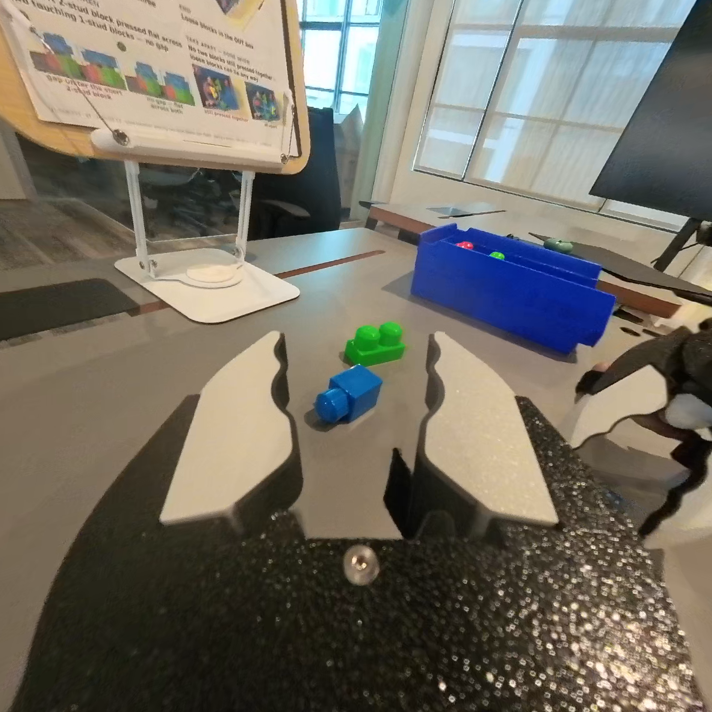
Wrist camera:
Prompt: From where the camera stands, is the blue bin at pixel (504, 290) or the spot at pixel (514, 30) closer?
Response: blue bin at pixel (504, 290)

Prompt: Give me the range from the camera to the grey tabletop at pixel (94, 384). Measure in millimetres.
Response: 251

Prompt: The spot at pixel (359, 262) vs the spot at pixel (207, 474), which is nearer the lens?
Response: spot at pixel (207, 474)

Prompt: Is the spot at pixel (5, 708) nearer to the camera than the spot at pixel (30, 598), or the other way round?
Response: spot at pixel (5, 708)

Prompt: how far is the grey tabletop at pixel (94, 384) from the blue bin at pixel (504, 290) in real life
Measure in millimetres.
Response: 497

